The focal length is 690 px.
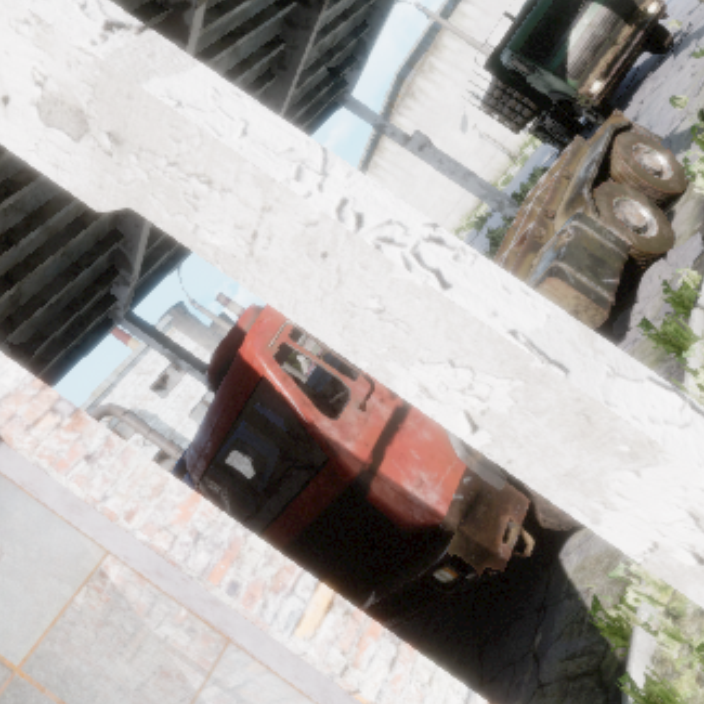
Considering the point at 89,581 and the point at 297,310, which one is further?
the point at 89,581

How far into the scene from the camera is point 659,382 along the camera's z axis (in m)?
2.62

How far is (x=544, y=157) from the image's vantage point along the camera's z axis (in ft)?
98.4

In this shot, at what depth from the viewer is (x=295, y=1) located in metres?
15.7

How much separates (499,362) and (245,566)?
154 centimetres

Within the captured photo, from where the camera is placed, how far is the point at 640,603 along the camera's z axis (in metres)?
5.24

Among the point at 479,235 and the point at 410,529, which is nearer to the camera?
the point at 410,529

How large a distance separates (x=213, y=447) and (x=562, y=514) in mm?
3424

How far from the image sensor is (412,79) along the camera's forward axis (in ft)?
135

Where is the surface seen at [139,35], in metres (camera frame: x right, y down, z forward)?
(-0.80, -1.19, 2.50)

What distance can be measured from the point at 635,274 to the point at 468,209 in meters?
37.3

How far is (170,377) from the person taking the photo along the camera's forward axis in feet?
137

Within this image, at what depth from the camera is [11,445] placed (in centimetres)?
311

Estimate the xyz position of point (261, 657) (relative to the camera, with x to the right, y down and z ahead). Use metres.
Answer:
(-0.42, 1.35, 3.14)

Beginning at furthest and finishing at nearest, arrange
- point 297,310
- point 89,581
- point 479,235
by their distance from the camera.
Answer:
point 479,235 → point 89,581 → point 297,310

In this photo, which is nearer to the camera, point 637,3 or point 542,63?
point 637,3

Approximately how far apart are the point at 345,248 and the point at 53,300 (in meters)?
12.3

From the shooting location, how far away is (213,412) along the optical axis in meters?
6.90

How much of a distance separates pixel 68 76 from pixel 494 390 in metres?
1.98

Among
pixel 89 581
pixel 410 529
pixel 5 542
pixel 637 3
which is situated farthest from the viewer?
pixel 637 3

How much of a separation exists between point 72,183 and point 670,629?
183 inches

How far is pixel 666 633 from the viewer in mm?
4853

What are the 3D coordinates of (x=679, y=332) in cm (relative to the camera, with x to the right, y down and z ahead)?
(314, -21, 694)
